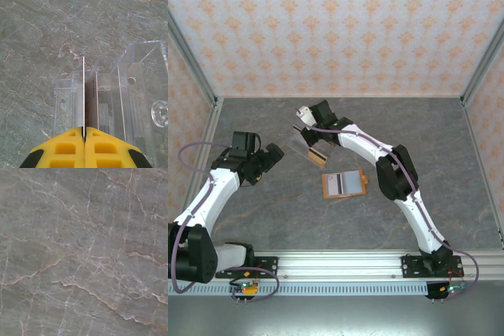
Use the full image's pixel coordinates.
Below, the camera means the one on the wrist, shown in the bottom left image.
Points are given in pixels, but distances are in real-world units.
Distance, point x=89, y=249 to point x=35, y=294?
4.2 centimetres
Depth of point x=138, y=206 from the viewer?
22.1 centimetres
So is point x=86, y=218 further from the camera than 30 centimetres, would you say?
no
Please tell me the depth of point x=35, y=294 as seen from the camera.
20.3 centimetres
